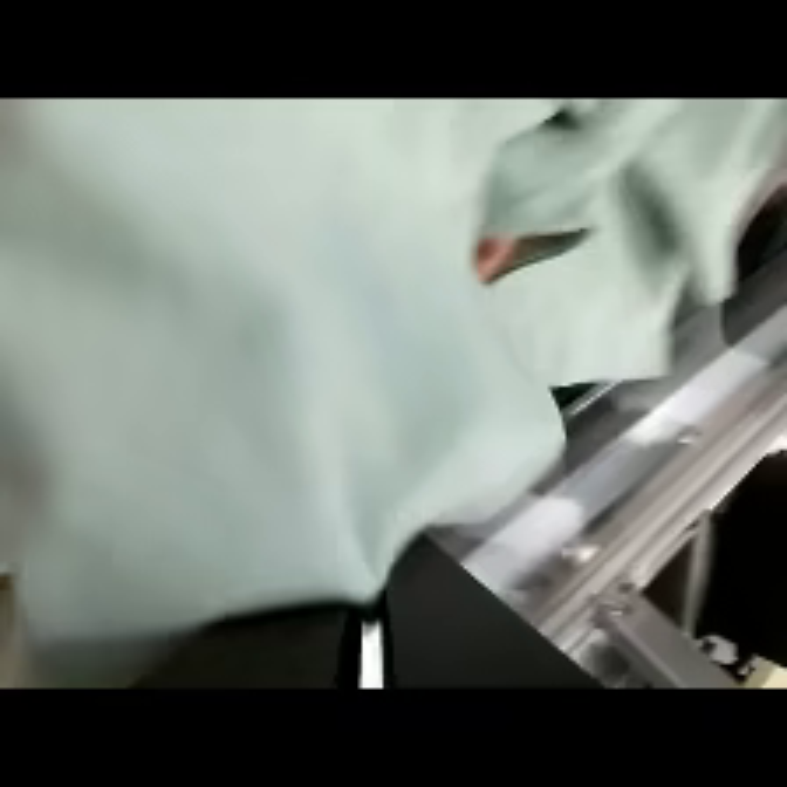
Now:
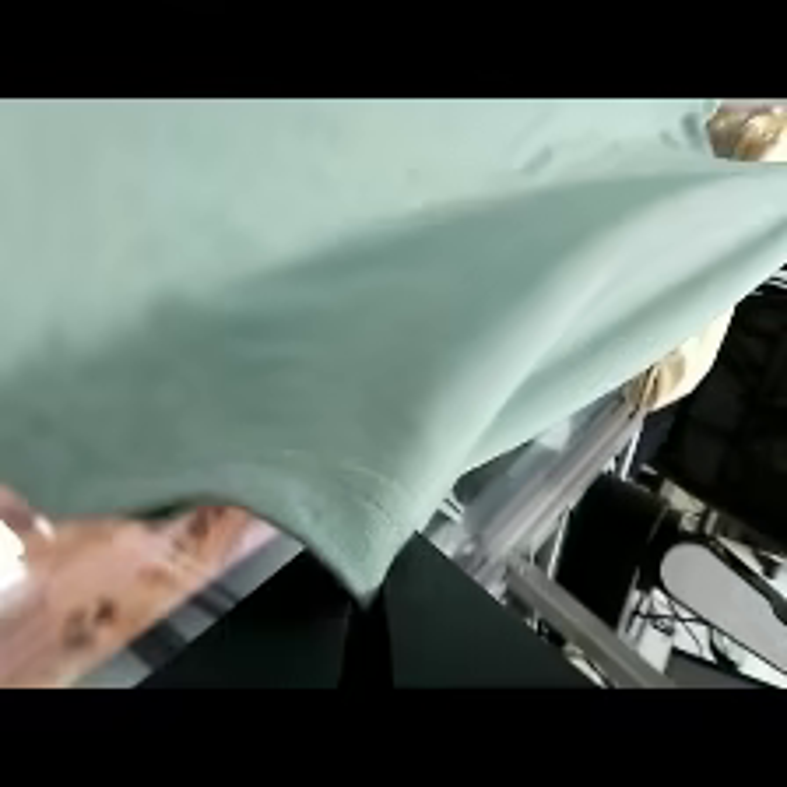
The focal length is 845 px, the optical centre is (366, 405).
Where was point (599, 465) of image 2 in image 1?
[764, 448]
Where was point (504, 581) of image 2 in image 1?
[602, 630]
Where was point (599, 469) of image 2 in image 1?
[764, 453]
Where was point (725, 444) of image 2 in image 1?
out of view
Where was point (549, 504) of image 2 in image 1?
[681, 511]
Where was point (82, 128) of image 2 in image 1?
out of view
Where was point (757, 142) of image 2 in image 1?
out of view
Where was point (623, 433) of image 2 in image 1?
out of view
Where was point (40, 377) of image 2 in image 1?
out of view
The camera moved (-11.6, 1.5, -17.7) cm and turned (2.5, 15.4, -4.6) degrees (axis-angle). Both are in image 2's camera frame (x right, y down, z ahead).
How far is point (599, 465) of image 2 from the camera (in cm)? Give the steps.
In image 1: (764, 448)
Lens distortion: small
Corrected for the turn = (764, 448) rotated by (-2.5, -15.4, 4.6) degrees = (508, 501)
Parallax in x = 508 - 599 = -91 px
Pixels from centre = 508 - 366 = 142 px
Depth = (focal length * move right - pixels from centre * move ahead) / parallax = (845 * (-11.6) - 142 * (-17.7)) / (-91) = (-9802 - (-2513.4)) / (-91) = -7288.6 / (-91) = 80.1 cm
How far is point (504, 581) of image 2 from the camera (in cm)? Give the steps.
In image 1: (602, 630)
Lens distortion: small
Corrected for the turn = (602, 630) rotated by (-2.5, -15.4, 4.6) degrees = (351, 670)
Parallax in x = 351 - 504 = -153 px
Pixels from centre = 351 - 366 = -15 px
Depth = (focal length * move right - pixels from centre * move ahead) / parallax = (845 * (-11.6) - (-15) * (-17.7)) / (-153) = (-9802 - 265.5) / (-153) = -10067.5 / (-153) = 65.8 cm
